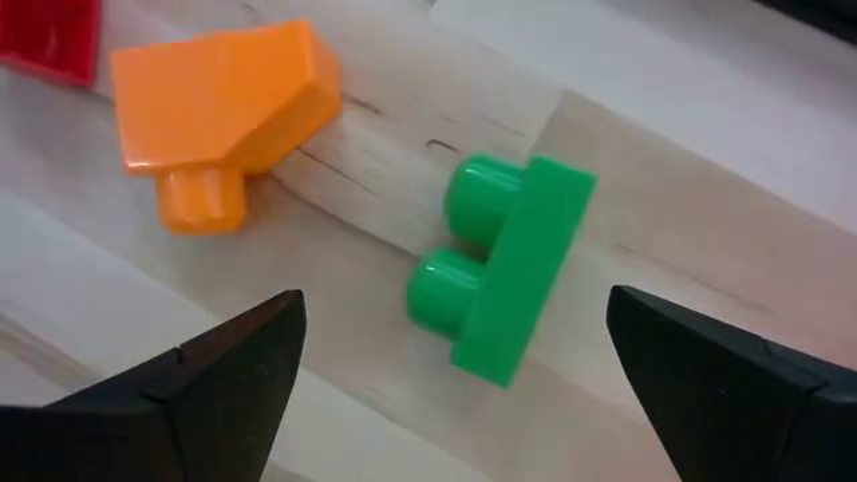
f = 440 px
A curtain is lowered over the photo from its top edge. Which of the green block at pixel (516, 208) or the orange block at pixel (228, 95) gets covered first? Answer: the orange block
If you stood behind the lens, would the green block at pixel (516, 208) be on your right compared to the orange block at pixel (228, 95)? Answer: yes
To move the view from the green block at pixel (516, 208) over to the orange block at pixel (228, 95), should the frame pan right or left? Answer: left
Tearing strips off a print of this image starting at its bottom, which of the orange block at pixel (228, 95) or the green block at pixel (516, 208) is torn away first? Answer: the green block
